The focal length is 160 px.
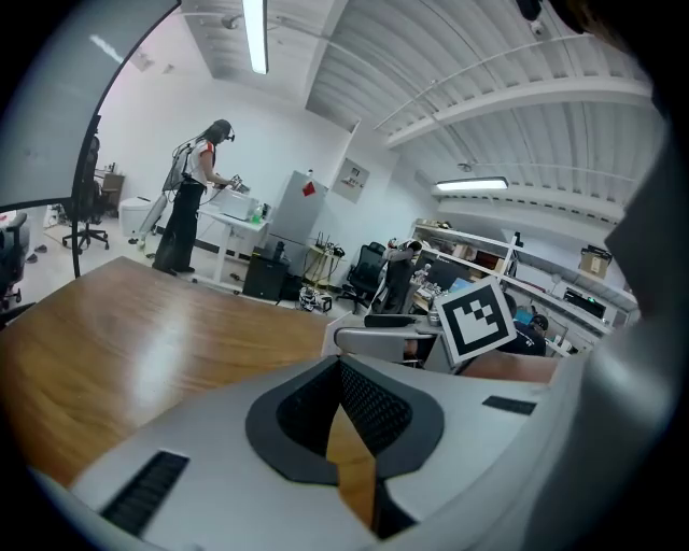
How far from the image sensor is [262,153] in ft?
6.47

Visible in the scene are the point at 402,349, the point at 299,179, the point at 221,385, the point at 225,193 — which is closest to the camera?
the point at 402,349

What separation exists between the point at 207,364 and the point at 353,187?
108.32 inches

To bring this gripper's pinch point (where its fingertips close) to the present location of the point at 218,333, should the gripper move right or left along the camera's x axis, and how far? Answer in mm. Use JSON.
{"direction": "left", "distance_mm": 269}

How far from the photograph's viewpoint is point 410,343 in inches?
5.91

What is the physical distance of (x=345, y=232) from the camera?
8.788 ft

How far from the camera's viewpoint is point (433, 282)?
7.225 ft

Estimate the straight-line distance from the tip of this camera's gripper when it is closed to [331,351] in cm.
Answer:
17.5

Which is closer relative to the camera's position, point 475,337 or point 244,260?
point 475,337

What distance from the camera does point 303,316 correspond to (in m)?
0.50

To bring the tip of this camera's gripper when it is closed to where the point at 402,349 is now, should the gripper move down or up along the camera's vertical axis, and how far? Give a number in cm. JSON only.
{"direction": "down", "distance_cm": 2.7}

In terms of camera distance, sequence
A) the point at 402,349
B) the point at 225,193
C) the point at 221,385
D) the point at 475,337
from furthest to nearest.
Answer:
the point at 225,193 → the point at 221,385 → the point at 402,349 → the point at 475,337

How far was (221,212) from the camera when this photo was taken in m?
1.34

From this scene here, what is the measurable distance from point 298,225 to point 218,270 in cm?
108.7

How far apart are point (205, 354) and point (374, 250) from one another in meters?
2.72

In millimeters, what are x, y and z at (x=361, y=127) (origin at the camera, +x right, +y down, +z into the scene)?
(315, -2391, 2174)

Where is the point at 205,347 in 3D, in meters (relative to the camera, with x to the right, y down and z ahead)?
(-0.256, 0.142, 0.234)

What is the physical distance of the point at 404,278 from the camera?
5.097 feet

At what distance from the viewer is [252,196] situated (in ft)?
7.03

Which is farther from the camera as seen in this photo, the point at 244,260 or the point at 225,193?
the point at 244,260

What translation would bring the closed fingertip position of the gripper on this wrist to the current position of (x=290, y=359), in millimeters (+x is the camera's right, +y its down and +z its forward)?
(-119, 137, 203)

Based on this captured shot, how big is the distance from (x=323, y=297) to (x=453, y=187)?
8.621ft

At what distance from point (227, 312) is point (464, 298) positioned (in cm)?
46.5

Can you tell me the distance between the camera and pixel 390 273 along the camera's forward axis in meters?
1.83

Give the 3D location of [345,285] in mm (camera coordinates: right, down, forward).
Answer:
(51, 271, 2988)

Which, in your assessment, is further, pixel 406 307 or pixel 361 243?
pixel 361 243

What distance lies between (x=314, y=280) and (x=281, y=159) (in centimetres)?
190.5
